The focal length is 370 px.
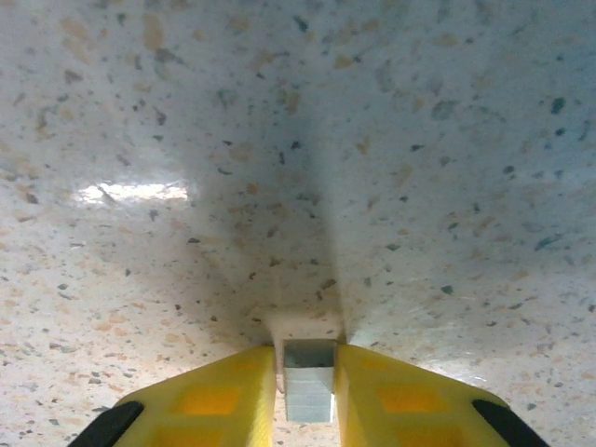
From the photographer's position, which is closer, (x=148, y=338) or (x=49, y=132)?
(x=49, y=132)

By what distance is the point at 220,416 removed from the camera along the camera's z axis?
6.0cm

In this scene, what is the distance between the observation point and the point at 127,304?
0.081 meters

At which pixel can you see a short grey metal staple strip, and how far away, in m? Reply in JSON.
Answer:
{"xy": [309, 386], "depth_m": 0.088}

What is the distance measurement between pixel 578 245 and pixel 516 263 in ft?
0.039

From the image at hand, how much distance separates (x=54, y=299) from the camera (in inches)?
3.18

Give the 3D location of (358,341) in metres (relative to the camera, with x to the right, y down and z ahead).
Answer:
(0.014, 0.028, 0.088)

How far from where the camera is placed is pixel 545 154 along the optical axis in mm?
61

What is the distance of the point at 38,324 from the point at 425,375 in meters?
0.088

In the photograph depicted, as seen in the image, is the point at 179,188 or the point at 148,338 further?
the point at 148,338

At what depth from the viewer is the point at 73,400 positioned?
104mm

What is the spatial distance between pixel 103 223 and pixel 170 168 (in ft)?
0.062

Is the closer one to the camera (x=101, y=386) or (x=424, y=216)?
(x=424, y=216)

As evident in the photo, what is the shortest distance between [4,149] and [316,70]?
0.176 ft

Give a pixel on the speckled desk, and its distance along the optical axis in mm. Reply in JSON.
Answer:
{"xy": [372, 140], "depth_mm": 60}

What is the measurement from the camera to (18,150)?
61mm

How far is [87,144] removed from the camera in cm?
6.0

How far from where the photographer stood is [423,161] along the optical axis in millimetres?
62

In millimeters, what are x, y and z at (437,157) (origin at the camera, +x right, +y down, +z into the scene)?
(23, -12, 61)
